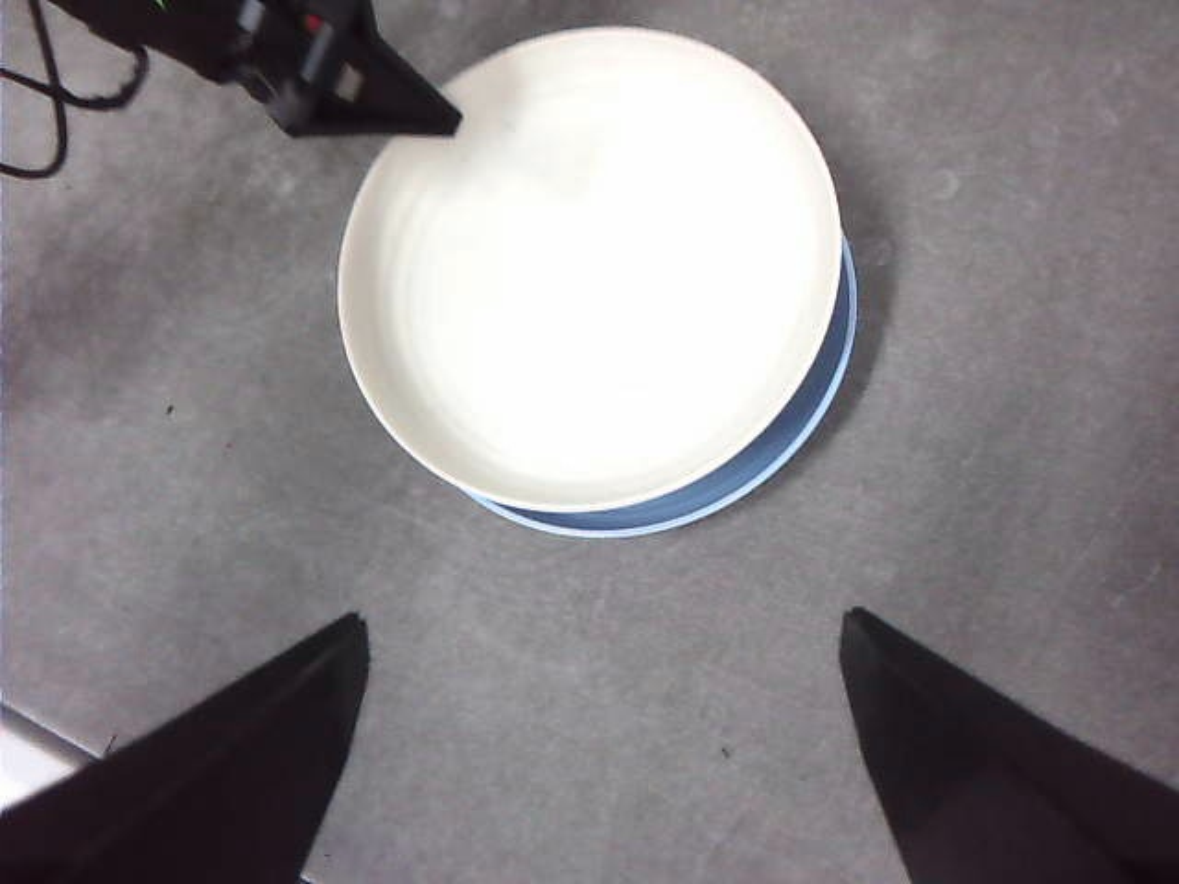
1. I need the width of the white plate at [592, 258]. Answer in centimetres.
Side to side, the width of the white plate at [592, 258] is about 20.1 centimetres.
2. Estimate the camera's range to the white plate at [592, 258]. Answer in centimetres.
The camera sees the white plate at [592, 258] at a depth of 36.7 centimetres.
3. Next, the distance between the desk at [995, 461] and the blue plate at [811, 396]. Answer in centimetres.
From the desk at [995, 461] to the blue plate at [811, 396] it is 7.5 centimetres.
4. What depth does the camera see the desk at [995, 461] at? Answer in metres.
From the viewpoint of this photo, the desk at [995, 461] is 0.325 metres away.
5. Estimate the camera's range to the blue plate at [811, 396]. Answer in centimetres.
From where the picture was taken, the blue plate at [811, 396] is about 32.8 centimetres away.
